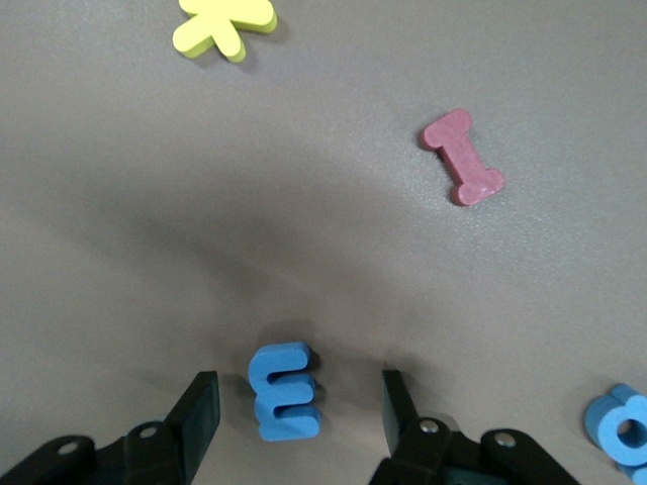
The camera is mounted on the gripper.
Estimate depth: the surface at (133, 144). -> ~147 millimeters
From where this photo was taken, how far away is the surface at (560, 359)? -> ~146 millimeters
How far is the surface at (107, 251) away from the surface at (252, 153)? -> ~69 millimeters
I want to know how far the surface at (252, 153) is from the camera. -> ~144 millimeters
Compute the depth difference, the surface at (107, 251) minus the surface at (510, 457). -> ~56 millimeters
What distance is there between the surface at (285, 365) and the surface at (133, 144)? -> ~101 millimeters
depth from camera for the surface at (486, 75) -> ~136 millimeters
